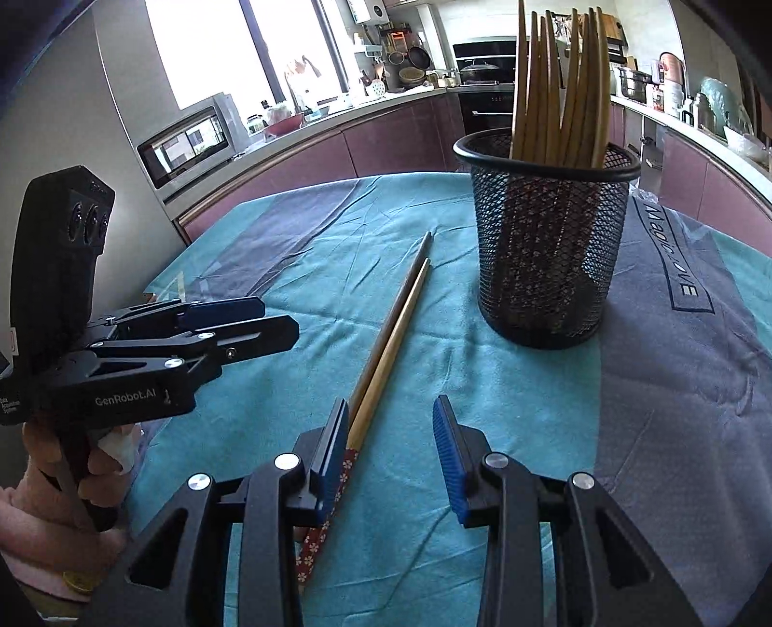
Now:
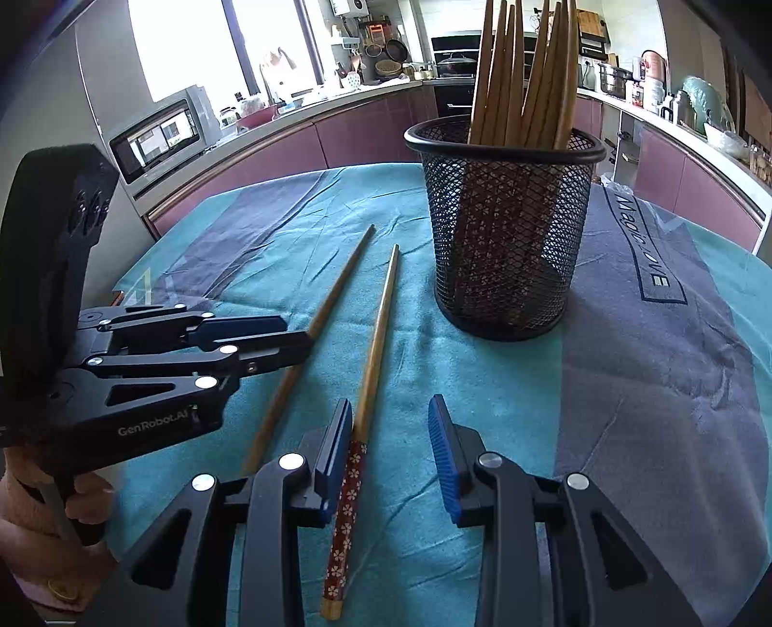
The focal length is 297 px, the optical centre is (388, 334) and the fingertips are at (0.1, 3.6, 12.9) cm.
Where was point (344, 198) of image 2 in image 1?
[381, 207]
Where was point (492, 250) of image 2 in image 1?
[536, 261]
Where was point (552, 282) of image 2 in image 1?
[591, 292]
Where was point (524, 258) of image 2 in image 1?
[568, 270]
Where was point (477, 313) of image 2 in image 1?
[523, 322]
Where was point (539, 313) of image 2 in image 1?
[579, 322]
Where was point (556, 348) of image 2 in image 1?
[595, 357]
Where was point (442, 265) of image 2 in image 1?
[487, 275]
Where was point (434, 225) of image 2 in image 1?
[480, 237]
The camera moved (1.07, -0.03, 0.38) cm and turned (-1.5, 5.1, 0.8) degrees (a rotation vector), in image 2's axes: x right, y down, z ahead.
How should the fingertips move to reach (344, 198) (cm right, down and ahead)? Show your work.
In image 1: (381, 207)
Lens distortion: small
Corrected for the turn = (381, 207) rotated by (1.5, -5.1, -0.8) degrees = (352, 197)
Shift in x = 352 - 344 = 8 px, too small to triangulate
Depth ≈ 29.0 cm
Right of the camera ≈ -4.6 cm
Down from the camera ≈ -14.3 cm
Offset = (right, down, depth) - fingertips = (-4.6, -14.3, 29.0) - (0.1, 3.6, 12.9) = (-4.7, -17.9, 16.1) cm
If I closed now, would that point be between the fingertips? no
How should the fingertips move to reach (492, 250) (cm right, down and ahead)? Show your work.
In image 1: (536, 261)
Lens distortion: too large to triangulate
Depth ≈ 11.3 cm
Right of the camera ≈ 4.3 cm
Down from the camera ≈ -3.4 cm
Offset = (right, down, depth) - fingertips = (4.3, -3.4, 11.3) - (0.1, 3.6, 12.9) = (4.2, -7.0, -1.6) cm
If I closed now, would that point be between the fingertips? no
